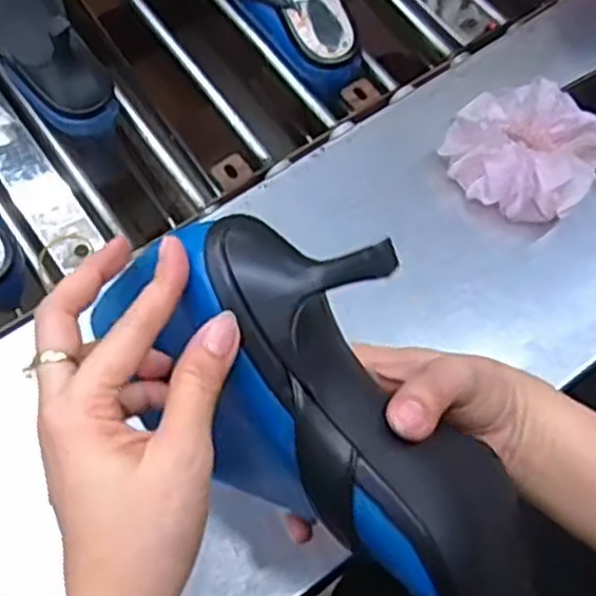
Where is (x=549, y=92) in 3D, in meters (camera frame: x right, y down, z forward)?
(0.184, -0.151, 0.588)

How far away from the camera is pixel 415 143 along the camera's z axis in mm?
614

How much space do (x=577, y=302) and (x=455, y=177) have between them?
12.4 cm

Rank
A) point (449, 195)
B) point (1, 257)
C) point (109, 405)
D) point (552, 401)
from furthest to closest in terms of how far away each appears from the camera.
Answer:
point (449, 195) > point (1, 257) > point (552, 401) > point (109, 405)

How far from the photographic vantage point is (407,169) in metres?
0.601

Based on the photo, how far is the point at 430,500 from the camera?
0.324m

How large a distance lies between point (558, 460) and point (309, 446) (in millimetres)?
146

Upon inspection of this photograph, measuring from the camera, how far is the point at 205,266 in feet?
1.066

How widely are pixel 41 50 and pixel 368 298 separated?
32.0 centimetres

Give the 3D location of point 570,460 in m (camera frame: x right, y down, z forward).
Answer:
(0.133, 0.079, 0.401)

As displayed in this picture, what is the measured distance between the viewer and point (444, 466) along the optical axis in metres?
0.342

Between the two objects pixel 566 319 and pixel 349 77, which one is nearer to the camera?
pixel 566 319

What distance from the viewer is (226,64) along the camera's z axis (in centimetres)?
95.5

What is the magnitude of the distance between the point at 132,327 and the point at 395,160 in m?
0.348

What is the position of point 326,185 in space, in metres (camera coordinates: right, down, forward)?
(0.021, -0.084, 0.588)

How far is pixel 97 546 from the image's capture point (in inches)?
10.66

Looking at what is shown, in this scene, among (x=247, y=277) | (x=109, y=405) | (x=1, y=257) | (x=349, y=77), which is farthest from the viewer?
(x=349, y=77)

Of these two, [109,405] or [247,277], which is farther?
[247,277]

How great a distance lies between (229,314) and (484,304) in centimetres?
29.1

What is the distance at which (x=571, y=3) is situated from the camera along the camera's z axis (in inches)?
27.26

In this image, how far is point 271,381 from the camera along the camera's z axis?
32.6 cm

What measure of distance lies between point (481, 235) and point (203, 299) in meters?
0.319

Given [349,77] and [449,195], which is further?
[349,77]
